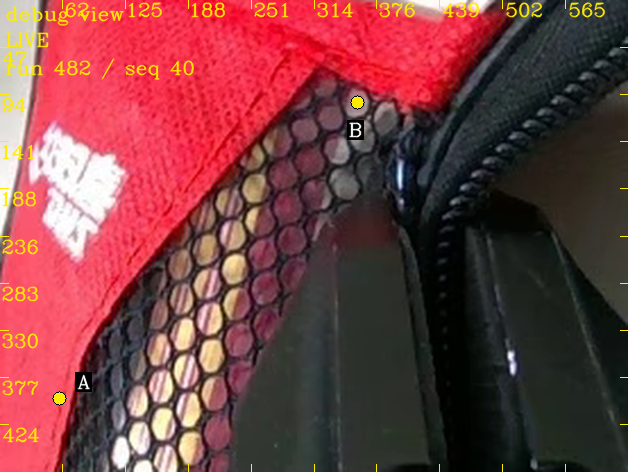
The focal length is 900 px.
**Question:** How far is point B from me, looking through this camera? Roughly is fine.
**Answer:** Roughly 93 mm from the viewpoint.

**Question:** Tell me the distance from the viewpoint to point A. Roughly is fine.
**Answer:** Maybe 130 mm.

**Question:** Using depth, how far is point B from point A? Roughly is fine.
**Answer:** approx 66 mm

